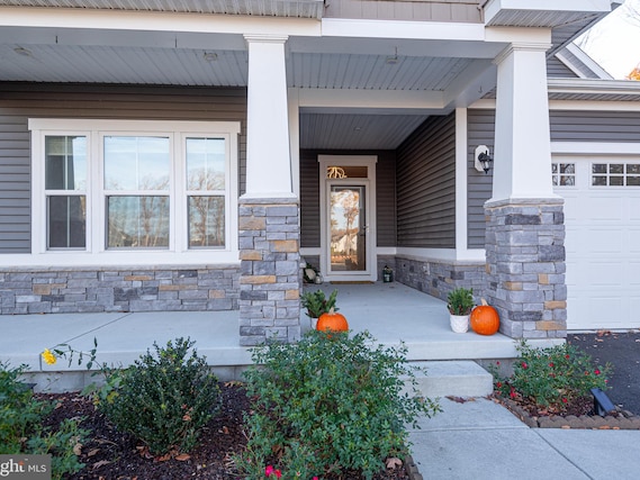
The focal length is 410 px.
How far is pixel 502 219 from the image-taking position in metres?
3.33

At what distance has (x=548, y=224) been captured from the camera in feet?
10.4

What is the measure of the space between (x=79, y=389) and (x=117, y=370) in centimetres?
81

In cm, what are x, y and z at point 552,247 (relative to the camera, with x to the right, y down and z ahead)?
(185, 6, 318)

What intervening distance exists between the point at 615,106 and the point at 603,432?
13.6 feet

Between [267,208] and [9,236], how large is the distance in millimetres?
3368

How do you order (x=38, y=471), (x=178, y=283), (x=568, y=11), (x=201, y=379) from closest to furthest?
(x=38, y=471) → (x=201, y=379) → (x=568, y=11) → (x=178, y=283)

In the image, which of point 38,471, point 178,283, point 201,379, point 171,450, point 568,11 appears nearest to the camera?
point 38,471

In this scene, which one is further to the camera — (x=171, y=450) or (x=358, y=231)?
(x=358, y=231)

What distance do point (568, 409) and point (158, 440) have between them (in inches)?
97.7

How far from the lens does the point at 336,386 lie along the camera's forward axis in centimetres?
195

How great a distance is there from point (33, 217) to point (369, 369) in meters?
4.26

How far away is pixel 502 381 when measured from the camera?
297 cm

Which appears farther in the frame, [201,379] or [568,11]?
[568,11]

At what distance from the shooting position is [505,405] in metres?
2.68

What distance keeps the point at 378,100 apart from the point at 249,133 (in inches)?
91.0

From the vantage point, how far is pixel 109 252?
457 cm

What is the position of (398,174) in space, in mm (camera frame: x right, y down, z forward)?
(1435, -1185, 7347)

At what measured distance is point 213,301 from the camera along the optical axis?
4584 mm

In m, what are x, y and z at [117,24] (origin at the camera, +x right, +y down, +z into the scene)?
(-1.53, -1.64, 3.14)

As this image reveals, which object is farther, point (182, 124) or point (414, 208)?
point (414, 208)

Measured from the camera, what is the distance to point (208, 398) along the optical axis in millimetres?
2127

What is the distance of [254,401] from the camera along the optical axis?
247cm
